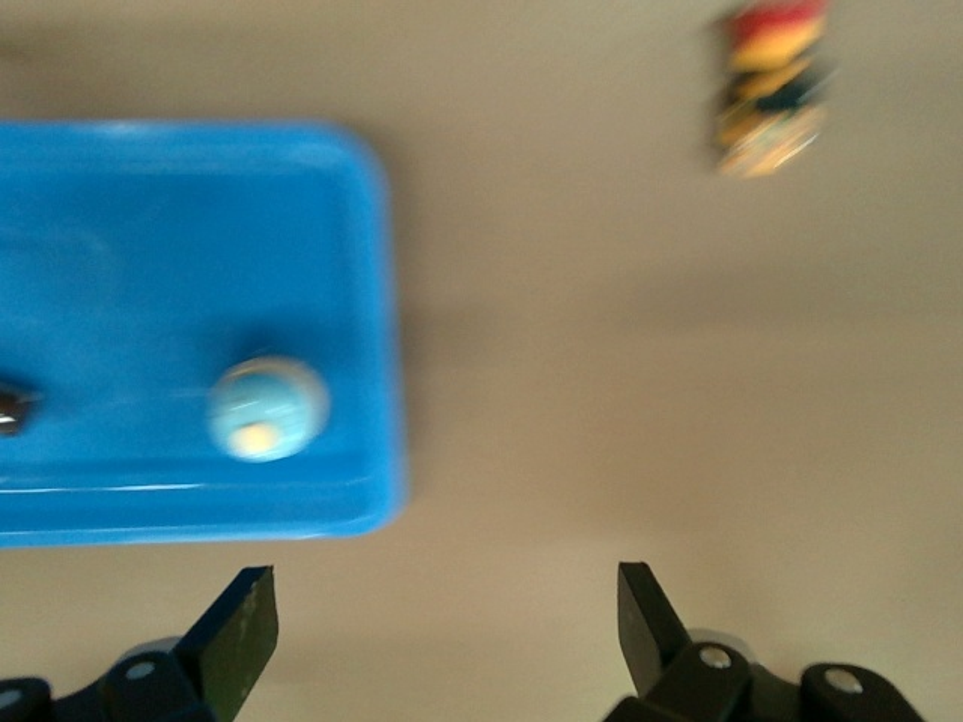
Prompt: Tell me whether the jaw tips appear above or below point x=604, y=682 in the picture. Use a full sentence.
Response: In the picture, the jaw tips are above point x=604, y=682.

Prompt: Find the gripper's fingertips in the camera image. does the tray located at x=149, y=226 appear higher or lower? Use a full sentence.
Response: In the camera image, the tray located at x=149, y=226 appears higher than the gripper's fingertips.

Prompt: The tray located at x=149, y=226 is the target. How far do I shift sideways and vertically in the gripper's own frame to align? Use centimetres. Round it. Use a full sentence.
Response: It's 17 cm to the left and 12 cm up in the gripper's frame.

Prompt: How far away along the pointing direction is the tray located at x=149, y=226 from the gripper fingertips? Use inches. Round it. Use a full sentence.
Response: To be level with the tray located at x=149, y=226, the gripper must still advance 7 in.

